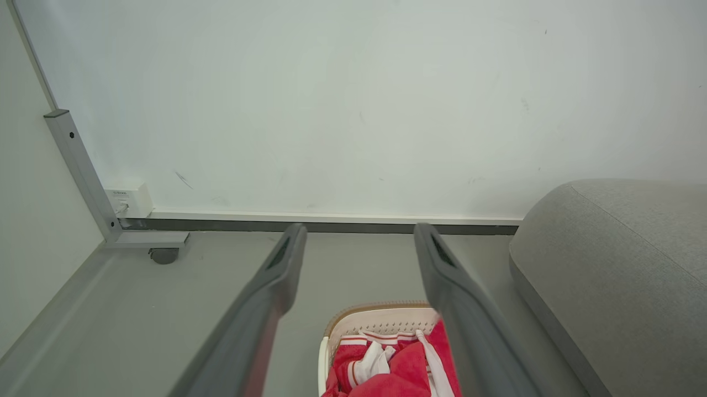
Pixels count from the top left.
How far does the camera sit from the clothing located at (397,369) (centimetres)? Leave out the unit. 41.5
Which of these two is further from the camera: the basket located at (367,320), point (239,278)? point (239,278)
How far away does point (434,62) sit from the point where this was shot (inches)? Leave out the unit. 24.3
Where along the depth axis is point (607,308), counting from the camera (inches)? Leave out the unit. 17.1
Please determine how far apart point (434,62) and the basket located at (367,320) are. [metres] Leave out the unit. 0.583
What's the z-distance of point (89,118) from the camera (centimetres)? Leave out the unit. 61.1
